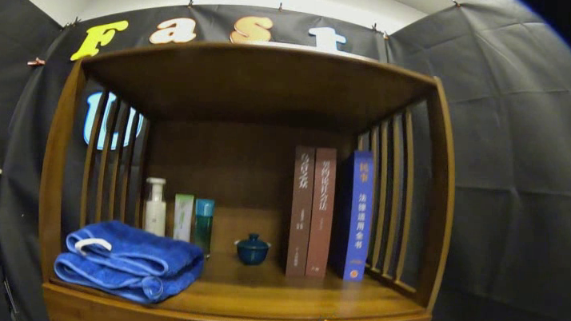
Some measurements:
(1) Please report the distance between the lens and the spot at (225,192). Measure in cm. Format: JSON
Solution: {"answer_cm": 60.9}
(2) From where this photo was taken, how far away is the spot at (352,235)? Measure in cm. Format: JSON
Solution: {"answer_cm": 43.7}
(3) Not the pixel distance, the real one: how far is the spot at (202,214) from the spot at (317,193)? Measure in cm. Format: JSON
Solution: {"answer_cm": 22.6}
(4) Could you tell me how far apart the spot at (352,235) and the spot at (193,68) really are? Measure in cm. Format: JSON
Solution: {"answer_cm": 41.4}
(5) Work out how far the spot at (323,289) is from the camera's viewpoint. Measure in cm. Format: JSON
Solution: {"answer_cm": 35.4}
(6) Tell me how far it is between the spot at (285,275) and the spot at (323,289). Measure in cm. Format: JSON
Solution: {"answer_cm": 8.9}
(7) How far from the camera would you say the spot at (317,193) is? Measure in cm. Format: JSON
Solution: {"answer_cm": 46.8}
